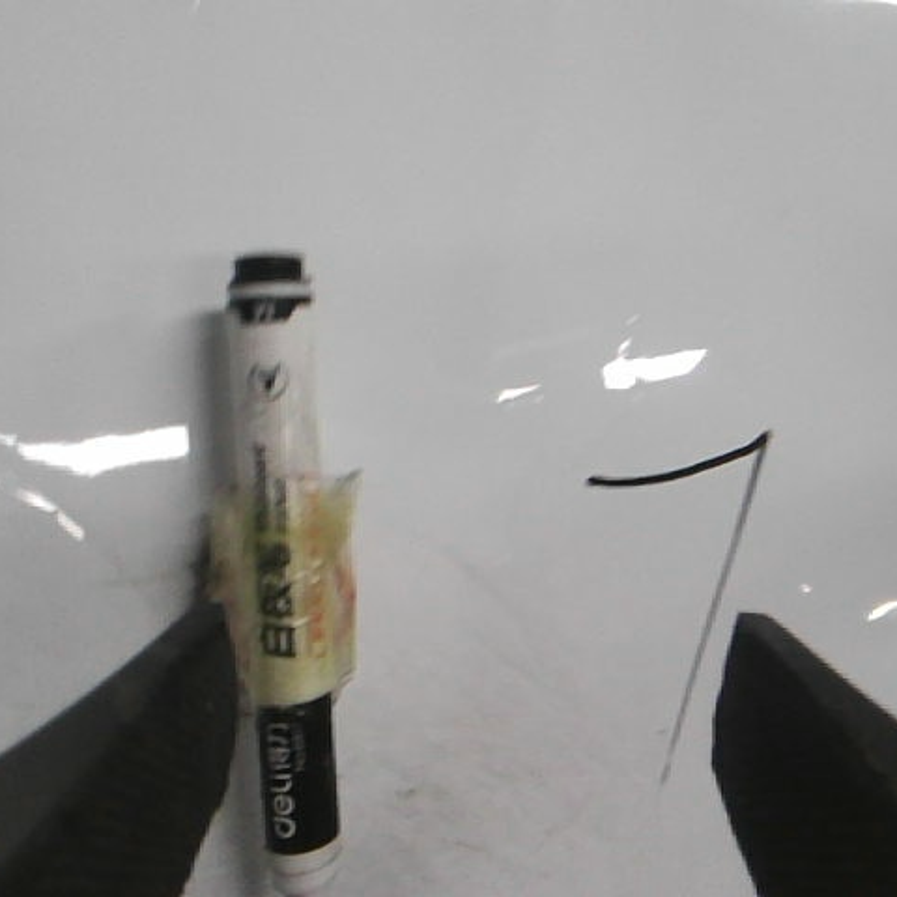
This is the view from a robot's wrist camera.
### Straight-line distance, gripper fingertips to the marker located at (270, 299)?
0.081 meters from the fingertips.

